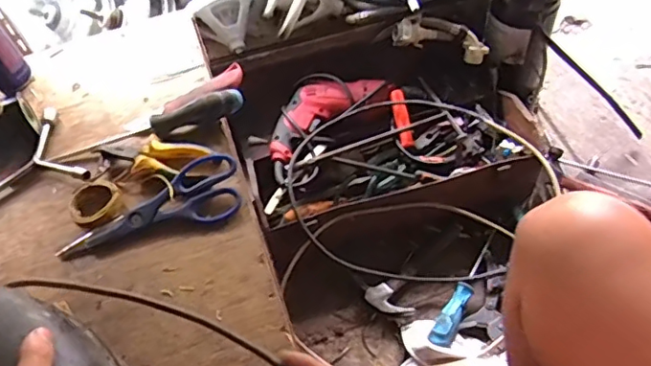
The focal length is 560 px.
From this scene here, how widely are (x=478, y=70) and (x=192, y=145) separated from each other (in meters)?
0.548

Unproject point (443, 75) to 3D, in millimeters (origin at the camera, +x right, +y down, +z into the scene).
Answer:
(209, -190, 979)

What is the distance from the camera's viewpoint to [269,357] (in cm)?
41.8

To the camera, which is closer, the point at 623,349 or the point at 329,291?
the point at 623,349

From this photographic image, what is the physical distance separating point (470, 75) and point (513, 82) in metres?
0.109

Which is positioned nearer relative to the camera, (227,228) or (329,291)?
(227,228)

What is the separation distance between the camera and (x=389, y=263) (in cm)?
98.3

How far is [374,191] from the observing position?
0.944 m

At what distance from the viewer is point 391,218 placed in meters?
0.967

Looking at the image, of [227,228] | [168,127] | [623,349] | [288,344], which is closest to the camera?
[623,349]

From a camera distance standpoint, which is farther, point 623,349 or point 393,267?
point 393,267

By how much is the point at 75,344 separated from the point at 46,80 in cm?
47.9

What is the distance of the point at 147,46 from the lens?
79.9cm

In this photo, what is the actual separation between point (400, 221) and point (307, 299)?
207 millimetres

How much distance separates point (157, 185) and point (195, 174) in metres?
0.051

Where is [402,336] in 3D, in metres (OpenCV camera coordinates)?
(0.117, 0.232, 0.856)

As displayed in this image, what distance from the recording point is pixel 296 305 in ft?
2.958

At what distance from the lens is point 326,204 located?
0.932 m

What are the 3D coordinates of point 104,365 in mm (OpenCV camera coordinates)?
(-164, 135, 425)

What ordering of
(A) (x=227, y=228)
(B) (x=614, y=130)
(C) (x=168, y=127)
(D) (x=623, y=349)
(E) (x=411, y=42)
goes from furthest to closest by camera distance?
1. (B) (x=614, y=130)
2. (E) (x=411, y=42)
3. (C) (x=168, y=127)
4. (A) (x=227, y=228)
5. (D) (x=623, y=349)

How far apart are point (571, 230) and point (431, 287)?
467mm

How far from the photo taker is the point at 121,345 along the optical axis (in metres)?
0.562

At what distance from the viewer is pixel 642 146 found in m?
1.008
